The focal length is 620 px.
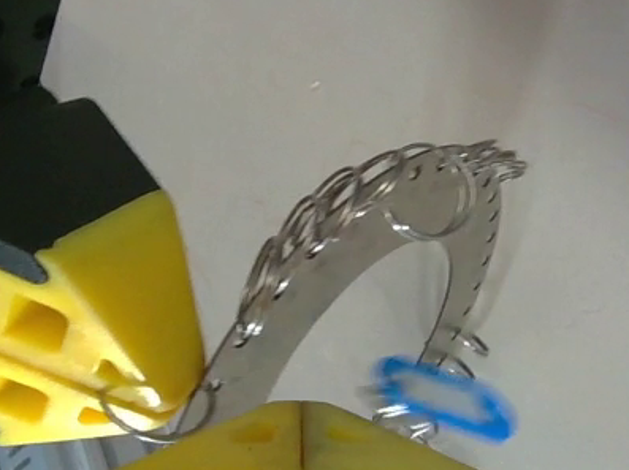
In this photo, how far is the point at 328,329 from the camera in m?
0.291

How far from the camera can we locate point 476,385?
0.254 metres

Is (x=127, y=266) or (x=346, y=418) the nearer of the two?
(x=346, y=418)

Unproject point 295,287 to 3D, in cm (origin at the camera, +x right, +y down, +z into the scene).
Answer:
(-0.4, 1.0, 12.4)

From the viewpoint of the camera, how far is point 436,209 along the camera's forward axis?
0.145 m

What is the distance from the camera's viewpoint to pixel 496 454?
246mm

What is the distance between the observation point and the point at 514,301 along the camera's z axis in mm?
253

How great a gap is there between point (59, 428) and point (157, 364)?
0.081ft

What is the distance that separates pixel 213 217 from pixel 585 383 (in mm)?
197

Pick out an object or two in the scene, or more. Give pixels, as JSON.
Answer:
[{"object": "blue-tagged key", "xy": [447, 401]}, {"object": "keyring", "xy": [423, 227]}]

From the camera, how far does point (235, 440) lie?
0.078 meters

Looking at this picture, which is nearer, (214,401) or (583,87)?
(214,401)

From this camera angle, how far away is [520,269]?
25.5 cm

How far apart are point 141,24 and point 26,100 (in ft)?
0.945

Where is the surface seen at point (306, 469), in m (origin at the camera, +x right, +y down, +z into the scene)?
(-0.001, 0.026, 0.071)

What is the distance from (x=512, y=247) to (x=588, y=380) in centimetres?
5.8

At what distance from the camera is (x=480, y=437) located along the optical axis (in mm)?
250

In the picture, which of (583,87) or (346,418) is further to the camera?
(583,87)
